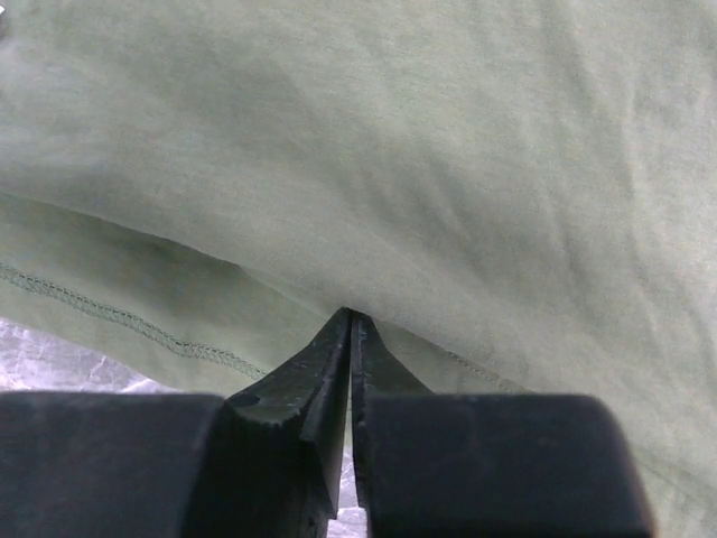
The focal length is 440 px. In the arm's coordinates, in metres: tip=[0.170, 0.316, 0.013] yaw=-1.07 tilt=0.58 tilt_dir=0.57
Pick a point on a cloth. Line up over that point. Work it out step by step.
Cloth: at (478, 174)
Where the gripper would land: (352, 319)
Gap right in the picture ~ 0.039 m
Gap up in the picture ~ 0.048 m
Picture right, in the arm's axes = (cos(yaw), sin(yaw)) = (cos(-1.07), sin(-1.07)) = (0.480, -0.877)
Picture up, in the arm's axes = (-sin(yaw), cos(yaw)) = (0.877, 0.480)
Move = gap right * picture right + gap up * picture up = 0.039 * (0.480, -0.877) + 0.048 * (0.877, 0.480) = (0.061, -0.011) m
Goal = tip + move = (0.170, 0.316) + (0.061, -0.011) = (0.231, 0.305) m
Distance to move = sqrt(0.061**2 + (-0.011)**2) = 0.062 m
Lined up before the move (within 0.02 m)? 0.062 >= 0.02, so no
